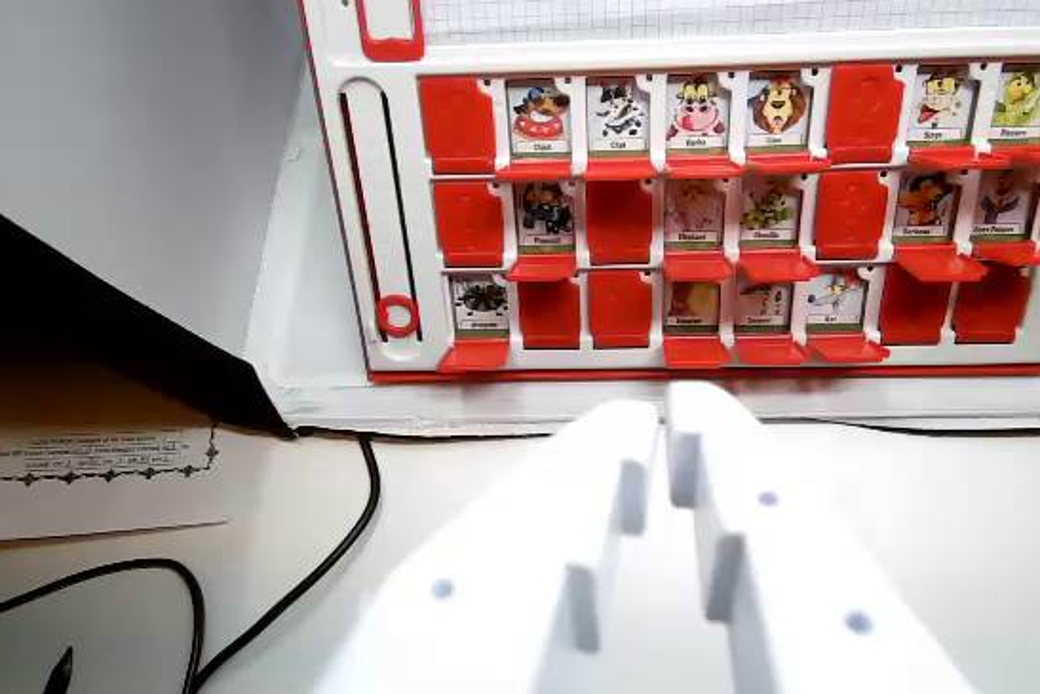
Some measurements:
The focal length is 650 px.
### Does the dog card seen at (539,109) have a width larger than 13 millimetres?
yes

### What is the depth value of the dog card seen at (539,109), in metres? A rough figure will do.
Its depth is about 0.27 metres.

